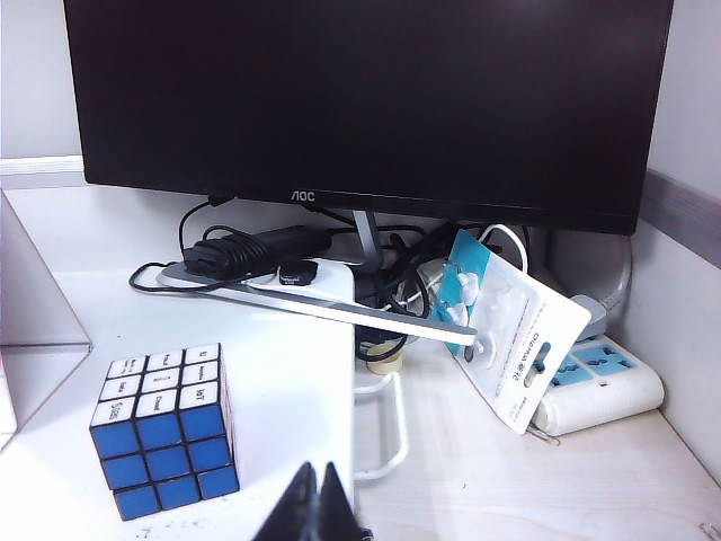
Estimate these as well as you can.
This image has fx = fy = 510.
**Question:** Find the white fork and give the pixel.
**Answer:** not in view

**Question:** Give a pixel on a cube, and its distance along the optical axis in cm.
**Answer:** x=167, y=427, 24.1 cm

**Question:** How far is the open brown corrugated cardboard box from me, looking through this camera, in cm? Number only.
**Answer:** not in frame

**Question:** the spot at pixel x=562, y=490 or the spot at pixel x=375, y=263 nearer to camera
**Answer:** spot at pixel x=562, y=490

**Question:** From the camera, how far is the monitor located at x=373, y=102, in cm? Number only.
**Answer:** 41.8

